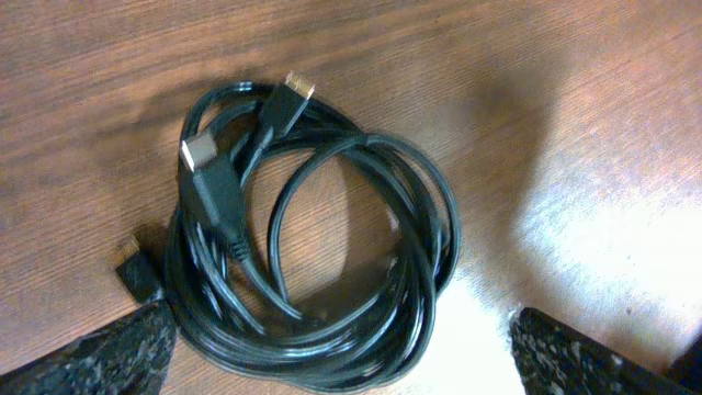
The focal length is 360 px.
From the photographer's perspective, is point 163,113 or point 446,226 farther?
point 446,226

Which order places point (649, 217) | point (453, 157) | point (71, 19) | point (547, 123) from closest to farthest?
point (71, 19), point (453, 157), point (547, 123), point (649, 217)

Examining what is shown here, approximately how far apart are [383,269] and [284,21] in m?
0.136

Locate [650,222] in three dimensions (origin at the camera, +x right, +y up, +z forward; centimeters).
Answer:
(23.2, -1.9, 27.3)

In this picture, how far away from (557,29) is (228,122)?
0.747ft

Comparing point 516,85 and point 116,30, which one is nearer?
point 116,30

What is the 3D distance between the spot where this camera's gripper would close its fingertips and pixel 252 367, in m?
0.074

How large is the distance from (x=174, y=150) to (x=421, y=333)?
0.139 m

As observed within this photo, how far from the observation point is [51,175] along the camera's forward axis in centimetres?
14.1

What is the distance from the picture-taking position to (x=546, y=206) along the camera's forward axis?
0.234 m

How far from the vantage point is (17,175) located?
0.138 metres

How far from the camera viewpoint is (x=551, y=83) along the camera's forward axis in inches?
9.31

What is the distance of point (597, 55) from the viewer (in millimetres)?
253

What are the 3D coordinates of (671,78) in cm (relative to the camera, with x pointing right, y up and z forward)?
(25.7, 9.6, 28.3)

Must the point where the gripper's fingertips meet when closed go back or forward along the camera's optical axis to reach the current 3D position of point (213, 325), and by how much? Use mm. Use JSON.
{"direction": "forward", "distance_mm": 41}

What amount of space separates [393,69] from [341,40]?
0.105ft

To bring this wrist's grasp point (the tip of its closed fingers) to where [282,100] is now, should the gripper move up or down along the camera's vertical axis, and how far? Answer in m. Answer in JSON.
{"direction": "up", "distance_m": 0.076}

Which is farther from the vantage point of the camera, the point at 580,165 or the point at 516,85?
the point at 580,165

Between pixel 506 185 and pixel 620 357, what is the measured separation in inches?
6.46

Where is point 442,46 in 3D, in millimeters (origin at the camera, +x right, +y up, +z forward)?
(53, 88, 207)

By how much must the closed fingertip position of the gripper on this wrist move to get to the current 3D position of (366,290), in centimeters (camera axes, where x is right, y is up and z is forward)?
(0.9, -1.5, 9.3)

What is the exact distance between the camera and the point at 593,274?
0.822 ft

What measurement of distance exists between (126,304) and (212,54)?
11.6 centimetres

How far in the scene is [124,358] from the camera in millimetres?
73

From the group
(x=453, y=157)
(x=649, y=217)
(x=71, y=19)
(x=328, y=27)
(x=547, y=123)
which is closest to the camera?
(x=71, y=19)

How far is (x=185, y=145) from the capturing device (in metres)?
0.121

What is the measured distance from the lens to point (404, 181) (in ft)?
0.593
